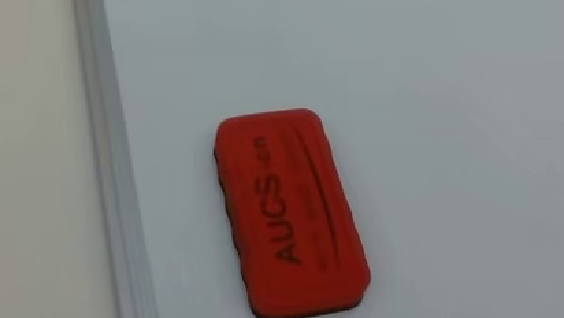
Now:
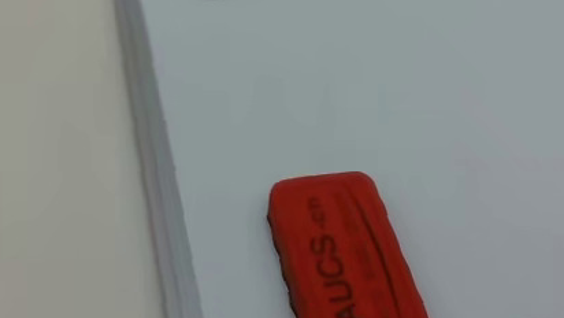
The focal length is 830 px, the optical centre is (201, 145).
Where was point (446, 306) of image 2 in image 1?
[382, 242]
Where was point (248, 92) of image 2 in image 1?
[199, 20]
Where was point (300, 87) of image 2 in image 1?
[251, 15]
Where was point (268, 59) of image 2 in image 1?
out of view
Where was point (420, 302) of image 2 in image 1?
[357, 241]
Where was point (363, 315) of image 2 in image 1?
[302, 255]
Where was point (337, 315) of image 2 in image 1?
[277, 255]
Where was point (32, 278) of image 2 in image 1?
out of view
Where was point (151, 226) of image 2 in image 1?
[99, 161]
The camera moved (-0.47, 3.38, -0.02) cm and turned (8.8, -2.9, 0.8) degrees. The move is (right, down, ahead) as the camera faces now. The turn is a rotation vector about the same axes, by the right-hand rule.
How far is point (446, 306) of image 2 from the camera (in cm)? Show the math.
Same point in image 1: (382, 242)
Lens distortion: small
Without the rotation = (382, 242) rotated by (-8.8, 2.9, -0.8) degrees = (435, 374)
Disparity in y = 374 − 306 = 68 px
Pixels from centre = 374 − 145 = 229 px
Depth = (focal length × move down − pixels from centre × move ahead) / disparity = (830 × 3.38 − 229 × (-0.02)) / 68 = (2805.4 − (-4.58)) / 68 = 2809.98 / 68 = 41.3 cm
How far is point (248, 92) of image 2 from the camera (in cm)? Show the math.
Same point in image 1: (199, 20)
Lens distortion: small
Without the rotation = (199, 20) rotated by (-8.8, 2.9, -0.8) degrees = (240, 148)
Disparity in y = 148 − 92 = 56 px
Pixels from centre = 148 − 145 = 3 px
Depth = (focal length × move down − pixels from centre × move ahead) / disparity = (830 × 3.38 − 3 × (-0.02)) / 56 = (2805.4 − (-0.06)) / 56 = 2805.46 / 56 = 50.1 cm
